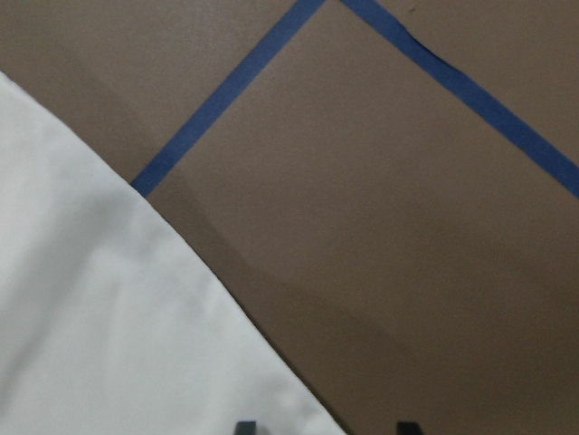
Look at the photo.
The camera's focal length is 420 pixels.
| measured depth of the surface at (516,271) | 17.1 cm |
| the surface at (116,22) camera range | 20.2 cm |
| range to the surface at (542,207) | 17.1 cm |
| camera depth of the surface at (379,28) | 18.6 cm |
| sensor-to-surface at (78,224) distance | 18.7 cm |
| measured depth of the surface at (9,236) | 19.4 cm |
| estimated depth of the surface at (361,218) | 18.0 cm |
